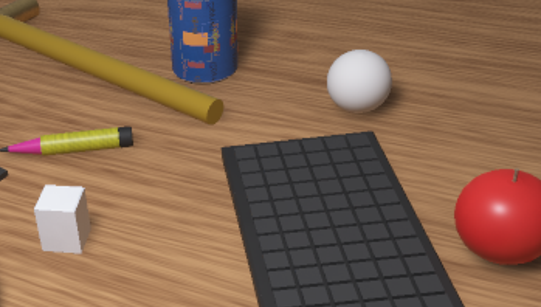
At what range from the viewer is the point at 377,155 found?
0.713m

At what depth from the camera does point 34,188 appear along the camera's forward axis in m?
0.695

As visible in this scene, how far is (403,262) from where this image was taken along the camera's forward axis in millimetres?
610

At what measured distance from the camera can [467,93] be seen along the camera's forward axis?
0.816 m

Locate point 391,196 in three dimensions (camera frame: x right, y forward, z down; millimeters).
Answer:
(90, 665, 33)

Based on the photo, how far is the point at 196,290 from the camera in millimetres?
601

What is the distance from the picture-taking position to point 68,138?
0.726 m

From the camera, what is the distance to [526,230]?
1.943 ft

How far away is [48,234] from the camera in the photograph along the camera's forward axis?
0.620 meters

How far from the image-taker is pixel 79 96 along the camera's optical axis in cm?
81.5
